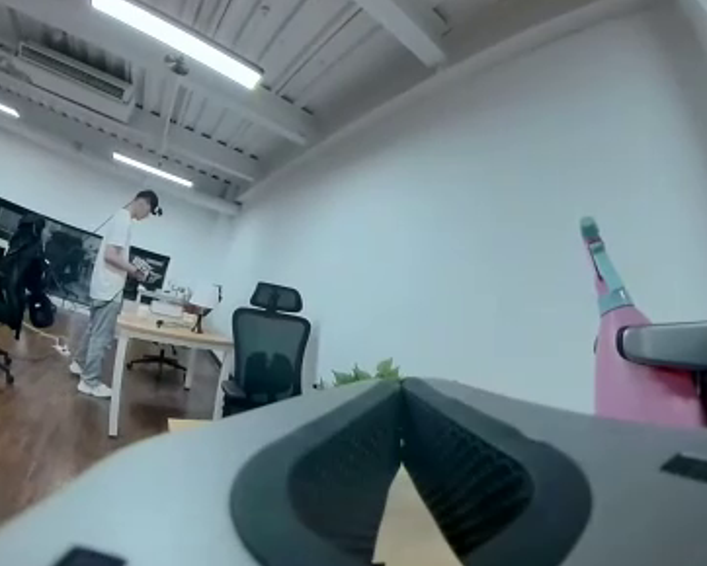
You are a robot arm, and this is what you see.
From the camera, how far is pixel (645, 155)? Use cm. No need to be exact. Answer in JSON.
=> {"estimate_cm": 110}
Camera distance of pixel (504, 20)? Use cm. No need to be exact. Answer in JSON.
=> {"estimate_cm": 177}
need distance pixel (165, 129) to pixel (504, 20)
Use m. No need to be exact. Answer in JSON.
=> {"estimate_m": 6.80}
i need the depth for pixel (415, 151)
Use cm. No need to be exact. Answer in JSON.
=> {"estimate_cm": 274}
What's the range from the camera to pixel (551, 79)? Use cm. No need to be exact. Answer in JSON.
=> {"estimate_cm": 159}
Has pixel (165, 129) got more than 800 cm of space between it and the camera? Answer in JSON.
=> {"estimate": false}
